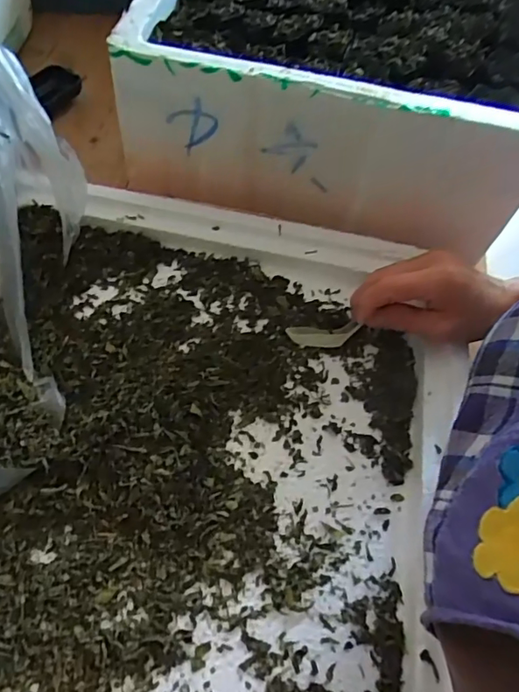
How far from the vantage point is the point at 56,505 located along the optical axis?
357 mm

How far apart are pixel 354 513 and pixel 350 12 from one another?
451 millimetres

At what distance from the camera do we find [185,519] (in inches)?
14.48

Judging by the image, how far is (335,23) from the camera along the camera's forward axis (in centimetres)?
48.3

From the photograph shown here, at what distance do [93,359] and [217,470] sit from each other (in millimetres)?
135

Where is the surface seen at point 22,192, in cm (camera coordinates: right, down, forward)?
(-22.6, -14.7, 47.4)

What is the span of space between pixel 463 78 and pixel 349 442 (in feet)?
1.046

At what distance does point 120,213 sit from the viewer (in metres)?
0.474

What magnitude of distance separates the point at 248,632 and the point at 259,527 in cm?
6.5

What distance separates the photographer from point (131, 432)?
377 millimetres

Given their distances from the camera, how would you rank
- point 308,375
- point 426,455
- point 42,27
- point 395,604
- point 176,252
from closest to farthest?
1. point 395,604
2. point 426,455
3. point 308,375
4. point 176,252
5. point 42,27

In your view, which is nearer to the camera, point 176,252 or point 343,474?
point 343,474

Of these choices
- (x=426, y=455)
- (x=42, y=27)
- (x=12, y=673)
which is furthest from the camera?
(x=42, y=27)

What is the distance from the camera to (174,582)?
0.351 meters

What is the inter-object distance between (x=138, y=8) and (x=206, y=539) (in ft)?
1.426

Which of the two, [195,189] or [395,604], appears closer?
[395,604]

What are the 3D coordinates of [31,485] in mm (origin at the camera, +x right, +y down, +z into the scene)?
(-163, 99, 361)

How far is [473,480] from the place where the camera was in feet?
0.901

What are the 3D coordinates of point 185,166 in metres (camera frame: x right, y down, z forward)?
(-0.073, -0.173, 0.496)

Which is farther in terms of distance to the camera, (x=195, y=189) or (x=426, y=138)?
(x=195, y=189)

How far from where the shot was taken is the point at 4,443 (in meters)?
0.353

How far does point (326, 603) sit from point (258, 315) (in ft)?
0.751

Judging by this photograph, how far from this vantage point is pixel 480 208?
1.529 ft
